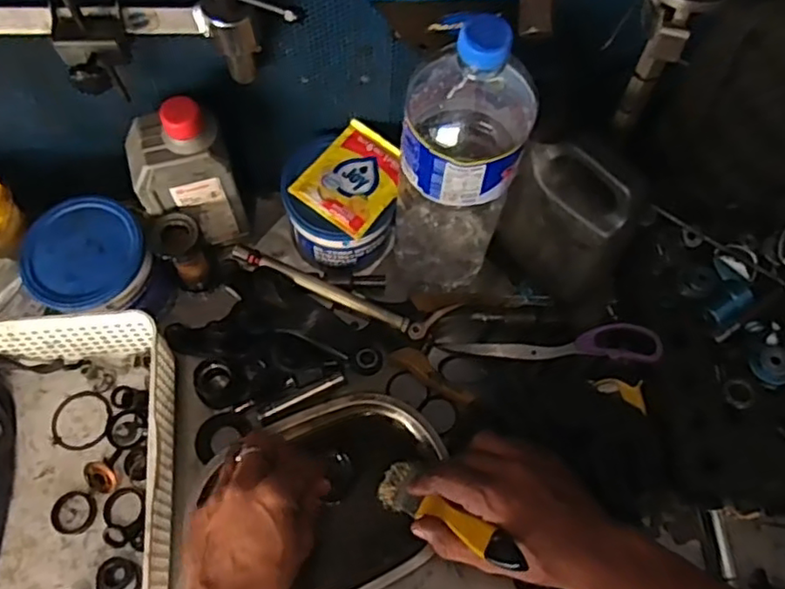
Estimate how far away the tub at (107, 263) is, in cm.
57.5
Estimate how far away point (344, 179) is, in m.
0.570
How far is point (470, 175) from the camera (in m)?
0.462
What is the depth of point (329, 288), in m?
0.599
